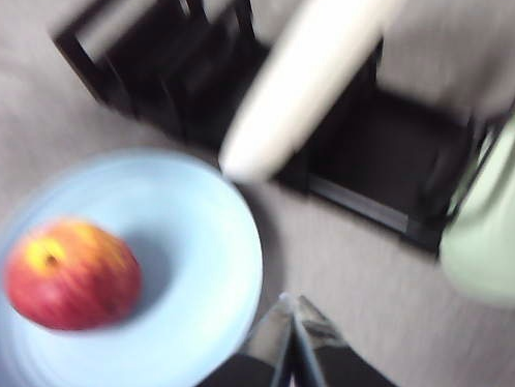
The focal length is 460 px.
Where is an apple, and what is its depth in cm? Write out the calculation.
Pixel: (72, 274)
Edges: (72, 218), (72, 329)
Apparent span = 329 - 218 = 111 px
Physical span: about 6.7 cm
Distance from the camera = focal length * physical span / apparent span = 460 * 6.7 / 111 = 27.8 cm
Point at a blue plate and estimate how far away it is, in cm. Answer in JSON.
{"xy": [187, 227], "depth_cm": 34.5}
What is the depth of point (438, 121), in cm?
35.3
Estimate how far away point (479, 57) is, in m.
0.389
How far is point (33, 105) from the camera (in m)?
0.423
